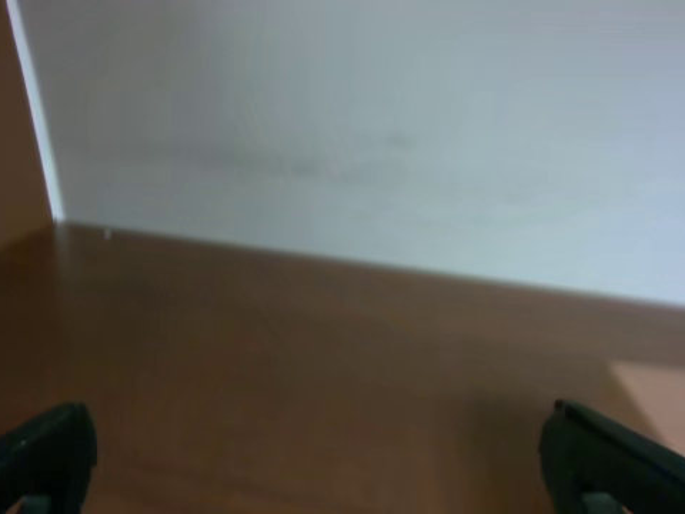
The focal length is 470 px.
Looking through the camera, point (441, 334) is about 19 in away.
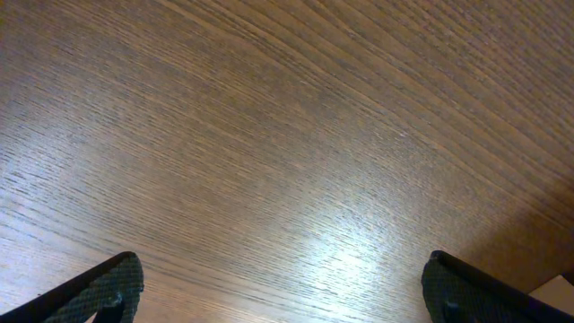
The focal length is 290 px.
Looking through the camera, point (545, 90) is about 6 in away.
